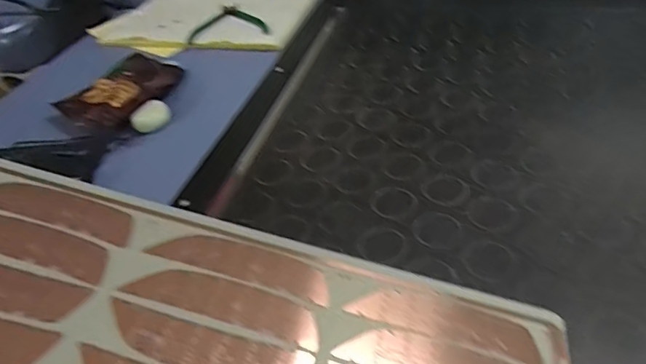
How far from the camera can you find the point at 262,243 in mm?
385

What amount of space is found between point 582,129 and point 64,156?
1.830 ft

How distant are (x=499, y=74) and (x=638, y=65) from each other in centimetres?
15.9

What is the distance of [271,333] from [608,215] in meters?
0.310

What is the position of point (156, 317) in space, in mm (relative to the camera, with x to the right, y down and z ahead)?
(-106, 86, 328)

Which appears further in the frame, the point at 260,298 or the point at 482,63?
the point at 482,63

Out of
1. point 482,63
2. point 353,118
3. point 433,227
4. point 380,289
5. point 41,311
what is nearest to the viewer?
point 41,311

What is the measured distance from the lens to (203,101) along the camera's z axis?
2.184 ft

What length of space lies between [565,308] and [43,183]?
40.4cm

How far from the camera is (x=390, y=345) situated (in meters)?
0.338

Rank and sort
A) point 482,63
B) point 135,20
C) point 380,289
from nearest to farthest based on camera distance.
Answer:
point 380,289, point 482,63, point 135,20

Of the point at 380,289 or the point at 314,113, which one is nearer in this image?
the point at 380,289

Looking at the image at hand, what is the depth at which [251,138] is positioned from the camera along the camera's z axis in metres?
0.591

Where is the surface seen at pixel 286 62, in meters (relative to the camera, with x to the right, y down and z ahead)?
(-0.052, -0.167, 0.727)

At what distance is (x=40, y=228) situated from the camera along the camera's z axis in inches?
14.54

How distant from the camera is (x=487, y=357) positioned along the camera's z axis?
34.2cm

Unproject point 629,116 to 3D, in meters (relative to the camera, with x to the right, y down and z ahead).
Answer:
(0.324, -0.070, 0.546)

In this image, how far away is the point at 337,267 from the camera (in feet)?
1.252

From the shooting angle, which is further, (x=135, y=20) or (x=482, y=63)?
(x=135, y=20)

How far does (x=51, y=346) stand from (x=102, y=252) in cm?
7.6

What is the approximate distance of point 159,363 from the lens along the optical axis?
0.308m

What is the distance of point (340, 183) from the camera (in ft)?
1.691

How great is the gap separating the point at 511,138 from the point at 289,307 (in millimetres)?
318
